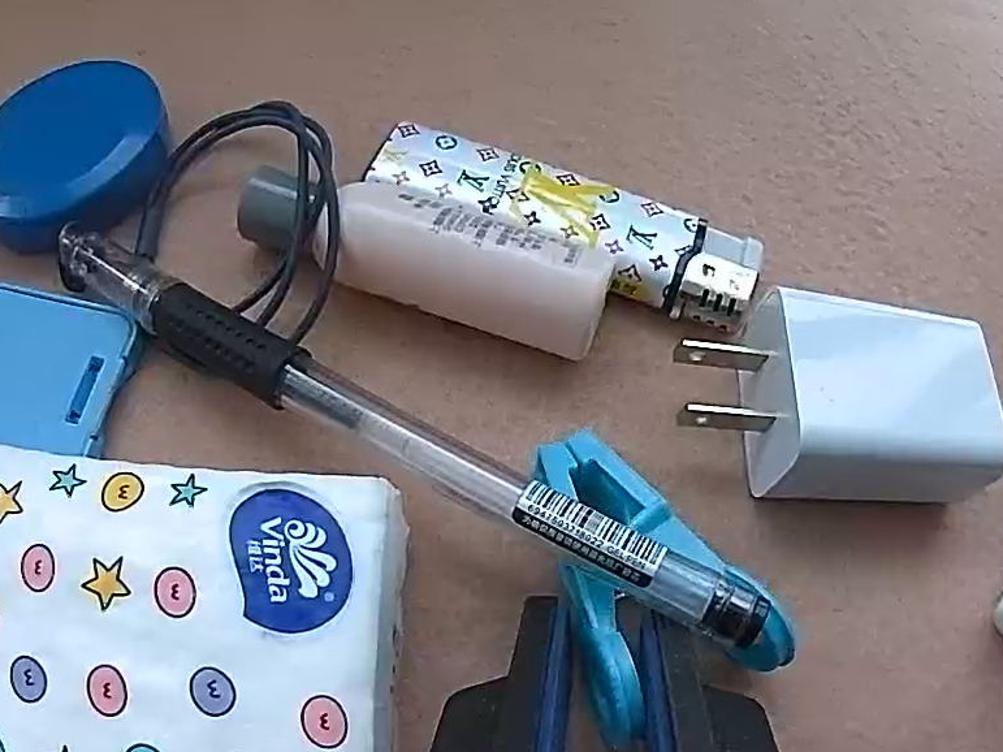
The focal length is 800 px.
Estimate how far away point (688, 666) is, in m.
0.102
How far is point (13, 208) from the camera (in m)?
0.125
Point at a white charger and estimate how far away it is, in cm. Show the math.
Location: (855, 397)
Opposite edges: (839, 498), (844, 297)
Apparent size = sqrt((844 - 839)^2 + (498 - 297)^2) = 201 px
Real size ≈ 3.6 cm
Depth = focal length * real size / apparent size = 800 * 3.6 / 201 = 14.3 cm
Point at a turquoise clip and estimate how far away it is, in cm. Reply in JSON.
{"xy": [580, 467], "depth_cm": 13.0}
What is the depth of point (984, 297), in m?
0.182
